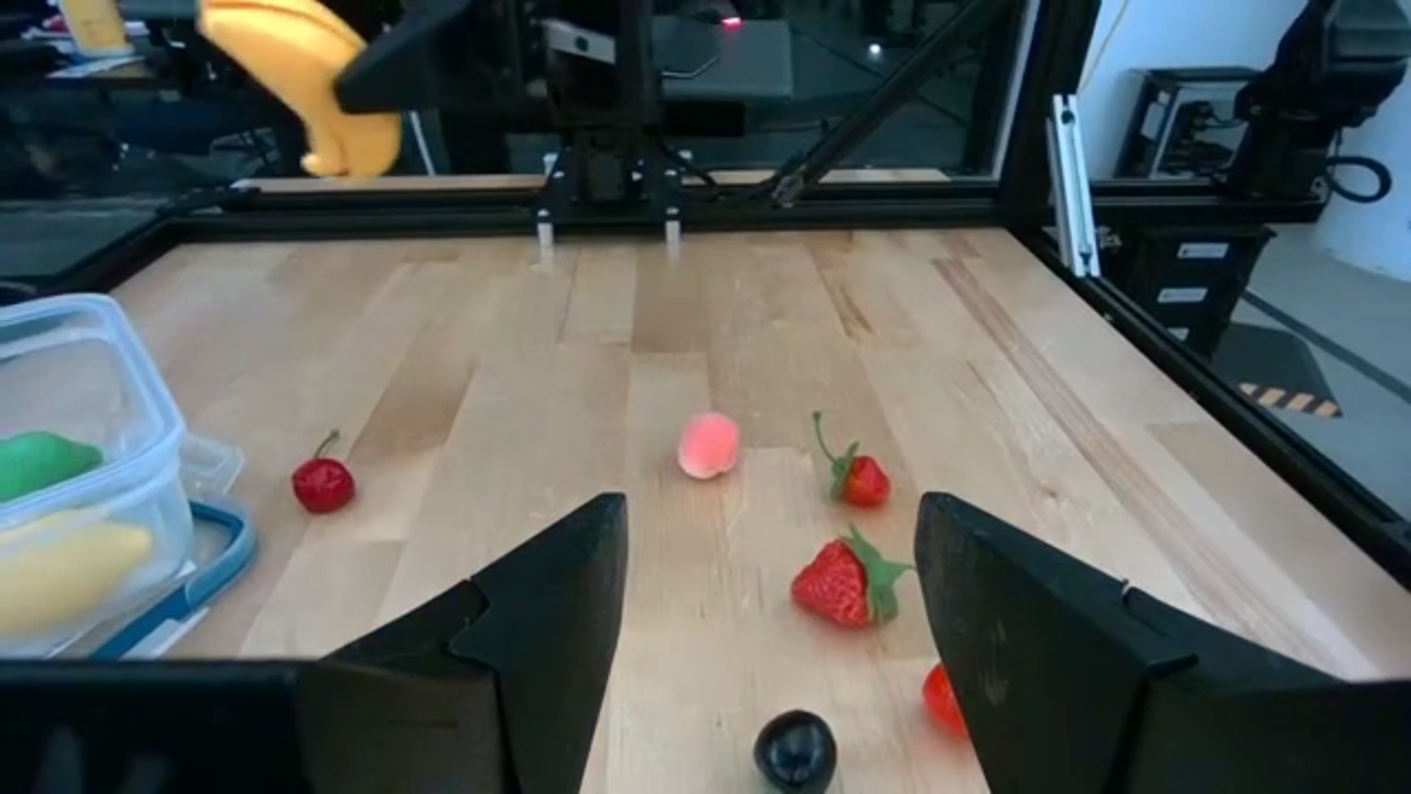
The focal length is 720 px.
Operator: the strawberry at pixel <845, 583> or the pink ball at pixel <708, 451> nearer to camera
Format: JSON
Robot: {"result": "strawberry"}
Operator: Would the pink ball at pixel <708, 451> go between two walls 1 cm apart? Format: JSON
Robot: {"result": false}
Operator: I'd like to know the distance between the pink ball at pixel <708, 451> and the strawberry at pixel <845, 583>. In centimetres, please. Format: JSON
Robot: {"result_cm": 10.1}
